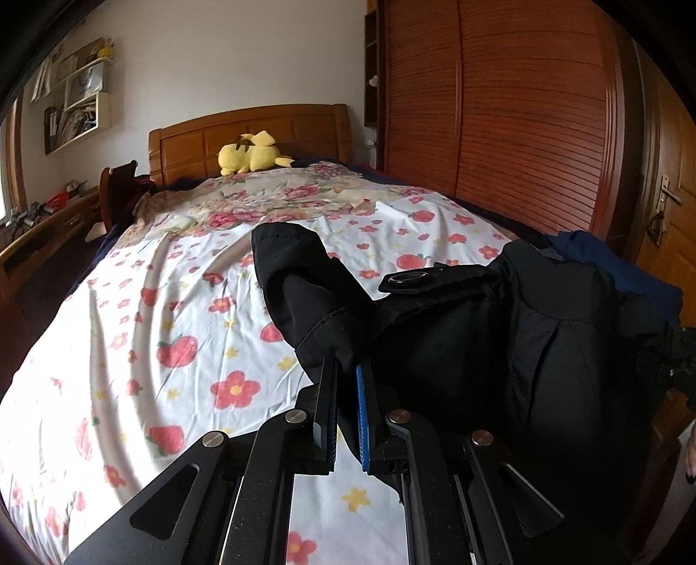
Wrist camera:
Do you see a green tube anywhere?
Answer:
No
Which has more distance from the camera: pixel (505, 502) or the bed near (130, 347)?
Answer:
The bed near (130, 347)
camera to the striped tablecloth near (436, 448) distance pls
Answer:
This photo doesn't show any striped tablecloth.
